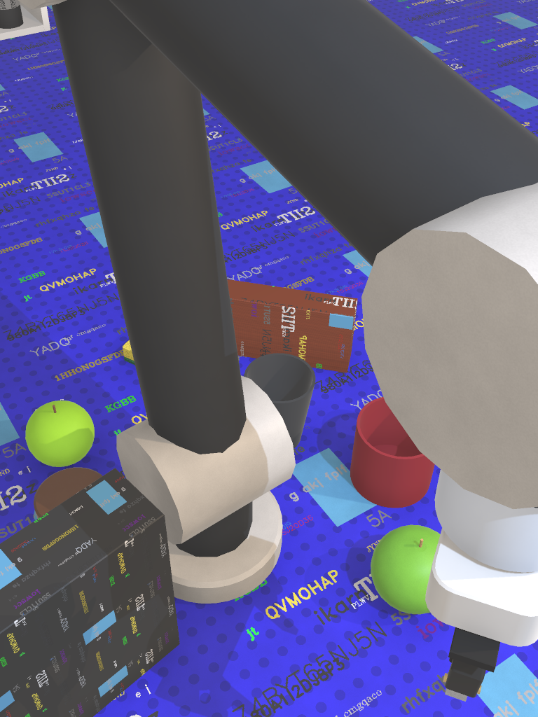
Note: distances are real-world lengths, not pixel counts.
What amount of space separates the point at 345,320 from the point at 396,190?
62.4 cm

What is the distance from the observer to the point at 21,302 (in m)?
1.079

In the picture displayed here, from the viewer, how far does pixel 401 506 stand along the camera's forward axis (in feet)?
2.768

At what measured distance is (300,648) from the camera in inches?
28.72

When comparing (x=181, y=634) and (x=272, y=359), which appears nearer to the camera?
(x=181, y=634)

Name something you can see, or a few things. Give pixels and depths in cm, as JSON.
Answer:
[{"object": "mug", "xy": [384, 469], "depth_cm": 80.7}]

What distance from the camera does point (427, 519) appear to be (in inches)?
32.88

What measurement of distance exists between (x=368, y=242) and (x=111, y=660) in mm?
464

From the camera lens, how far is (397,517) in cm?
83.6

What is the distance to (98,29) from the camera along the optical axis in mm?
476

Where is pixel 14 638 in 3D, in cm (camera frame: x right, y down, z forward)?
(-17.0, 18.7, 53.9)

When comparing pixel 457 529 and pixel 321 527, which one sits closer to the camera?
pixel 457 529

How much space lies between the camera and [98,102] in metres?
0.504

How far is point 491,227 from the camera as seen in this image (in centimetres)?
26.2

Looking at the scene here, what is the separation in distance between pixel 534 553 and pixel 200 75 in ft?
0.892

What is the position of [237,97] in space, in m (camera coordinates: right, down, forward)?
(-0.014, -0.119, 0.366)

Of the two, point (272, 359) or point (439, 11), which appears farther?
point (439, 11)

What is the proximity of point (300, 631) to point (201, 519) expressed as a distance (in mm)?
161
